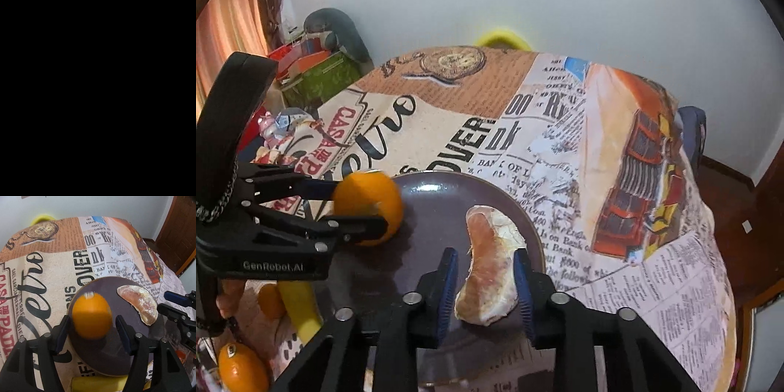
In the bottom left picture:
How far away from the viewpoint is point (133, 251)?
260 millimetres

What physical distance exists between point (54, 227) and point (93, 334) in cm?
38.4

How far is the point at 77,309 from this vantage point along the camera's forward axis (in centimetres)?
10.4

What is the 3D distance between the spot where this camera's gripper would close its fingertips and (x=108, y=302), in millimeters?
54

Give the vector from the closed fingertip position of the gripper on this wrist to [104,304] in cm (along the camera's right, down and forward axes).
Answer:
(1.4, -2.1, -1.7)

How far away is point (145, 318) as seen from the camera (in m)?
0.163

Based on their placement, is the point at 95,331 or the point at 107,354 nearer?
the point at 95,331

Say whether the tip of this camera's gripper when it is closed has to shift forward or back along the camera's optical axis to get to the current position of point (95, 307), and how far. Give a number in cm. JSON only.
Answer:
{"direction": "back", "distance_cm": 2.6}

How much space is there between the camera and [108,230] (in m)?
0.287

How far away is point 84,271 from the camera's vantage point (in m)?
0.216

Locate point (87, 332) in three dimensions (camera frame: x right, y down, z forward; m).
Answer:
(-0.012, 0.044, 0.100)

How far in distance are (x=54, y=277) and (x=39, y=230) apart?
0.782 ft

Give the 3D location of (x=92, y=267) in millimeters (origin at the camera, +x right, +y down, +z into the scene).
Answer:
(-14, -68, 227)

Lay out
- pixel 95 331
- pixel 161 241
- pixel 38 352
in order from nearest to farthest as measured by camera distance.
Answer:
1. pixel 38 352
2. pixel 95 331
3. pixel 161 241

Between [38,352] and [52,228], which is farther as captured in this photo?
[52,228]

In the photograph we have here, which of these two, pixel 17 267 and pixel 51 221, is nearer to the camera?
pixel 17 267

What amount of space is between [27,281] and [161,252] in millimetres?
2186

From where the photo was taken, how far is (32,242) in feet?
0.677

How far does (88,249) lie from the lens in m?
0.250

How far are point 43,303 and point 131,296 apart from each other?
0.178m

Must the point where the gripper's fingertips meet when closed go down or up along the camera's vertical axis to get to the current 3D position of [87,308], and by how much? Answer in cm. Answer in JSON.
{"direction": "up", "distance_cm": 1.8}

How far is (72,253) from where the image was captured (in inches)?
9.31

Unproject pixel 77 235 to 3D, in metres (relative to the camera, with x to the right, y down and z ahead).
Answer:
(-0.068, -0.203, 0.271)

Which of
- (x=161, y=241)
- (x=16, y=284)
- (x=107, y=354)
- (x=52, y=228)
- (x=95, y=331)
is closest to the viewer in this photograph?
(x=95, y=331)

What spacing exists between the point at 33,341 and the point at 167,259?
7.129 feet

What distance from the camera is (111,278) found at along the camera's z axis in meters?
0.196
